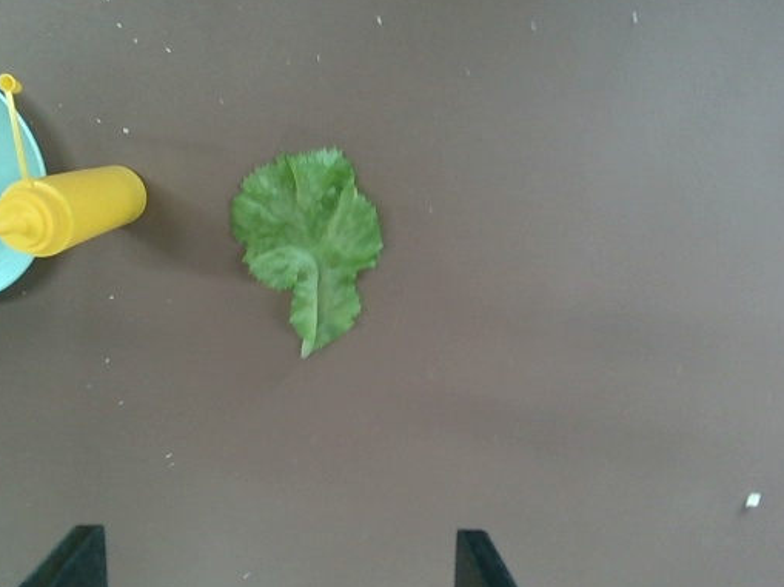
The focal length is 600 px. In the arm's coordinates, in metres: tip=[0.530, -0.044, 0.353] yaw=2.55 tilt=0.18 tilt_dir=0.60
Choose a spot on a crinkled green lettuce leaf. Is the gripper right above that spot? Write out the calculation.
Crinkled green lettuce leaf: pixel (308, 241)
Going straight down, the gripper lands at: (336, 282)
Offset right in the image ≈ -0.022 m
Offset up in the image ≈ 0.035 m
Image right, in the arm's axes = (cos(yaw), sin(yaw)) = (cos(2.55), sin(2.55)) = (-0.830, 0.558)
Image up, in the arm's axes = (-sin(yaw), cos(yaw)) = (-0.558, -0.830)
Move = offset right × image right + offset up × image up = -0.022 × (-0.830, 0.558) + 0.035 × (-0.558, -0.830) = (-0.001, -0.041) m
New position = tip + move = (0.530, -0.044) + (-0.001, -0.041) = (0.529, -0.085) m
Distance to move = √((-0.001)² + (-0.041)²) = 0.041 m
Lined up (within 0.02 m)? 0.041 ≥ 0.02, so no
